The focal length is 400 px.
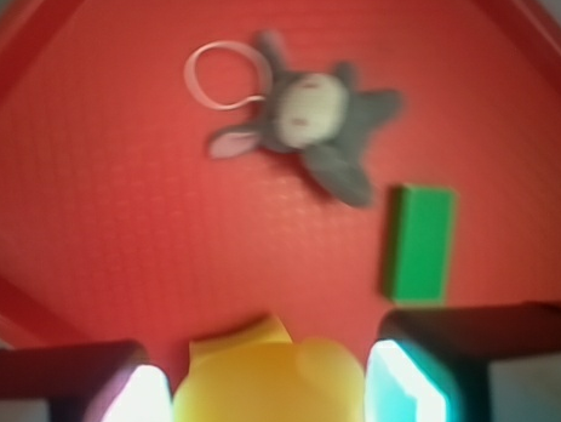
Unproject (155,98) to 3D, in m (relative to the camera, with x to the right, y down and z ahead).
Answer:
(-0.054, -0.049, 0.171)

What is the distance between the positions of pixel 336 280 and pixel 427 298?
1.84 inches

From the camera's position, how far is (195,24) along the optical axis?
17.1 centimetres

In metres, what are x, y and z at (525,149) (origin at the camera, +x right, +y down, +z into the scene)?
(0.133, -0.033, 0.215)

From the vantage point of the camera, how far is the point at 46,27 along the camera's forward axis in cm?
15.8

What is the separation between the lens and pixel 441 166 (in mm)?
205

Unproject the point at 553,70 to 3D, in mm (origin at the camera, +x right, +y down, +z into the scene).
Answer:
(148, -76, 210)

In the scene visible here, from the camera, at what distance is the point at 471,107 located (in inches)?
8.08

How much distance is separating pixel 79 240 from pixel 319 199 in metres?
0.110

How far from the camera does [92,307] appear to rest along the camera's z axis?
0.176 metres

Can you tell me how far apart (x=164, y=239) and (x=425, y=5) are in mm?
169

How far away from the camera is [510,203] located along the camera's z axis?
217 mm

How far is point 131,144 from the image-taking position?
17.1cm

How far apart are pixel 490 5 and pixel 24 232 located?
0.817 feet

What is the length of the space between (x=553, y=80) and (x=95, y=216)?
24.6 centimetres

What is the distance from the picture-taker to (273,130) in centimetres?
16.0

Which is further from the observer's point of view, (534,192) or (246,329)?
(534,192)

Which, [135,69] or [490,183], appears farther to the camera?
[490,183]

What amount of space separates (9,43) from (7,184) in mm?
59

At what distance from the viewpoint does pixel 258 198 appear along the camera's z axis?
0.186 metres

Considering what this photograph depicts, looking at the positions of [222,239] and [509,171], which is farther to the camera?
[509,171]
